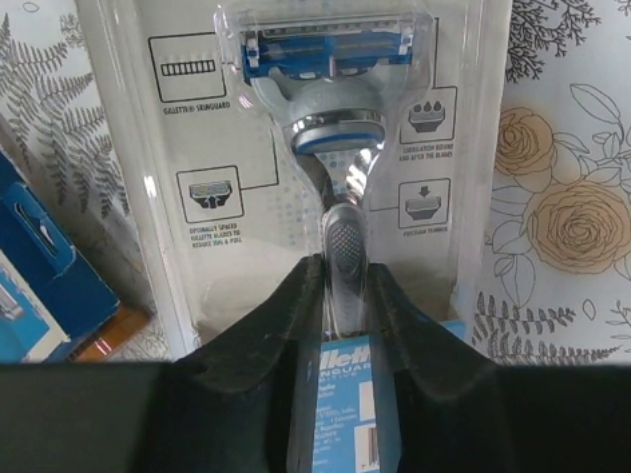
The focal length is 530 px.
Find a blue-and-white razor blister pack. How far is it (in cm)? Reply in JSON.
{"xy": [297, 42], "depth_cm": 12.2}
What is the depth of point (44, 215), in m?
0.265
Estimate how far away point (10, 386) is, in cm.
3.3
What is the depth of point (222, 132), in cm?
13.0
